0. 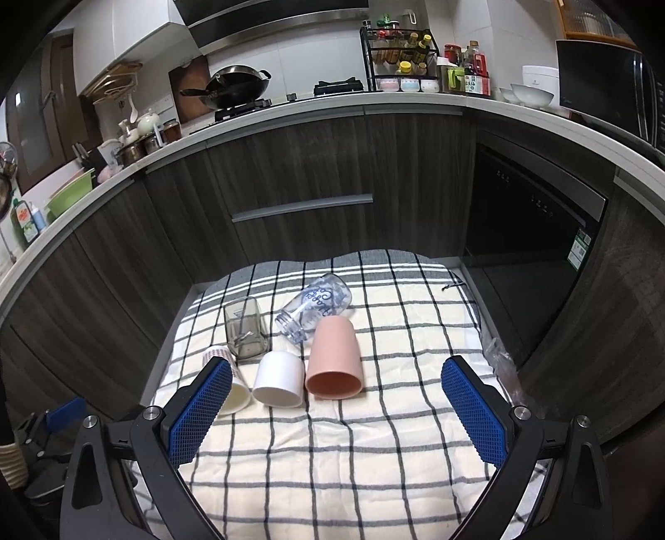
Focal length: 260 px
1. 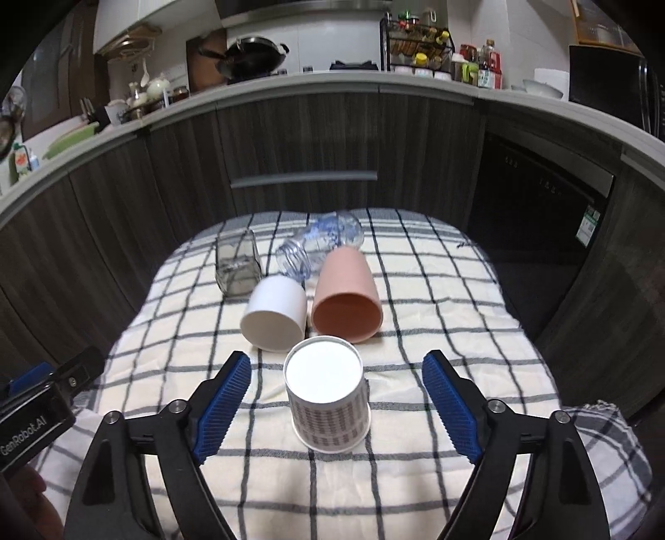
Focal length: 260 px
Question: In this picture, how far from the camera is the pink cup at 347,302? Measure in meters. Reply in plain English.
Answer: Estimated at 0.261 metres.

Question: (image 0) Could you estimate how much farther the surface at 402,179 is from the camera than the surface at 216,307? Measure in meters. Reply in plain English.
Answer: 0.373 metres behind.

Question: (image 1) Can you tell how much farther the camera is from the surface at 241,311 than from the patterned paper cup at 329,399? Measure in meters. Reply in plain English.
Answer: Depth difference is 0.184 metres.

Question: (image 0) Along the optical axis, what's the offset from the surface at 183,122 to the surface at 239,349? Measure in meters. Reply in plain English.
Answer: That's about -0.712 metres.

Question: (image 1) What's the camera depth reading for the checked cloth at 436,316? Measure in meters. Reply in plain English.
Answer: It's about 0.303 metres away.

